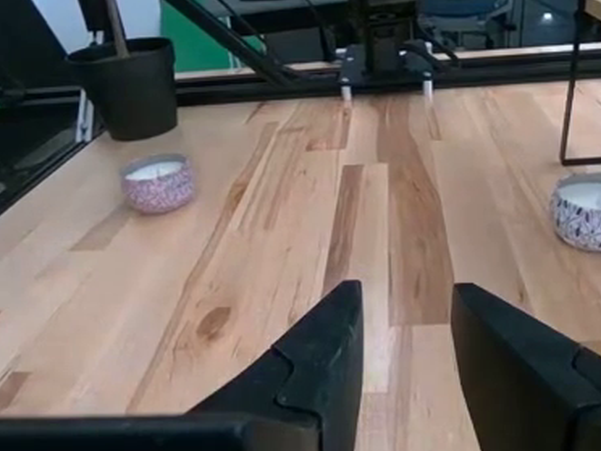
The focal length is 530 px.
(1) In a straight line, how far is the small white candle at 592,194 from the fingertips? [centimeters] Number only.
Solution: 30.3
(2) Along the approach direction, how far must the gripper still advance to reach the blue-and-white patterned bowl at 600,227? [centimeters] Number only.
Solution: 22.5
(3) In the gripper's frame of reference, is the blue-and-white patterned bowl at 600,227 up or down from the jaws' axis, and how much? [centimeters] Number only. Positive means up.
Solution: -7.6
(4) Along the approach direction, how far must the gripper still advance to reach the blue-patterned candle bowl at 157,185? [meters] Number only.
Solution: 0.331
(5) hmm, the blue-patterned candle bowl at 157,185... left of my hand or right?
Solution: left
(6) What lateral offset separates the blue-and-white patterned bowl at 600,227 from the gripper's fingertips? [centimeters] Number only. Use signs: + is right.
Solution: 14.3
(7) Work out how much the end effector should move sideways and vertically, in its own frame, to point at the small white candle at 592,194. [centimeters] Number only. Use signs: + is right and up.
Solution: 14.8, -6.4
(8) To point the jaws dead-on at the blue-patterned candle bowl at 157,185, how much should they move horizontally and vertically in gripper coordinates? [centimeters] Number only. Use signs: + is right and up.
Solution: -19.1, -8.0
